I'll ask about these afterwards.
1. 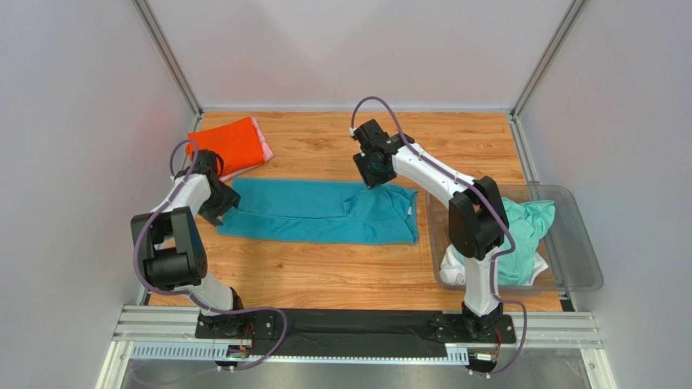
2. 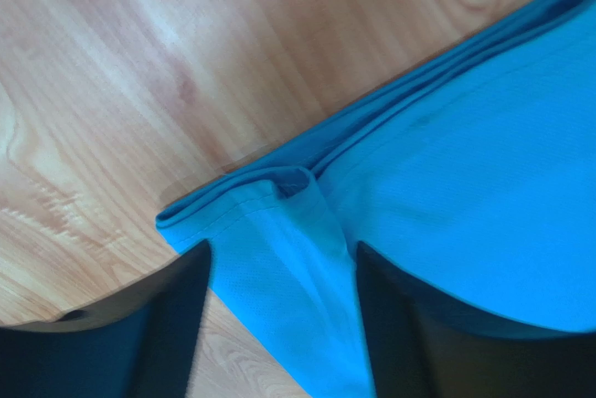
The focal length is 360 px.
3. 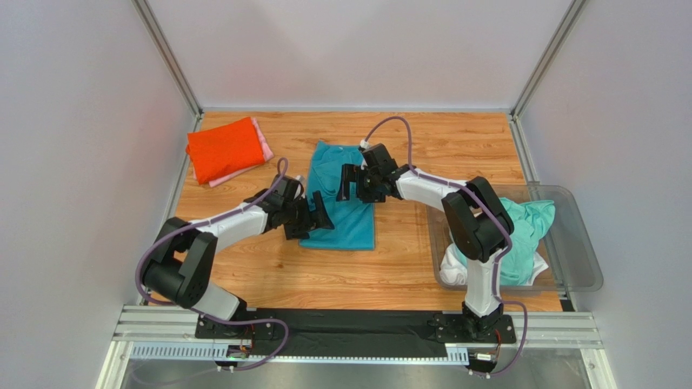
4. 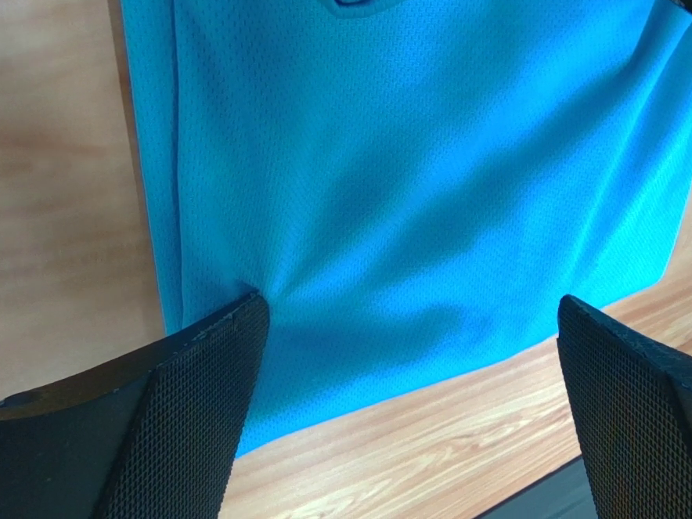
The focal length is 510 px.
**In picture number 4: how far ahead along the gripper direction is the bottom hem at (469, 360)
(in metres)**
~0.013 m.

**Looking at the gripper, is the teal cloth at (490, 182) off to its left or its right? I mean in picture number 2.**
Right.

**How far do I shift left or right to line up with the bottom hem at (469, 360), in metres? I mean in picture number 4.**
Right by 0.024 m.

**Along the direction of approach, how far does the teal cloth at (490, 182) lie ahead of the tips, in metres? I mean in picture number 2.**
~0.038 m.

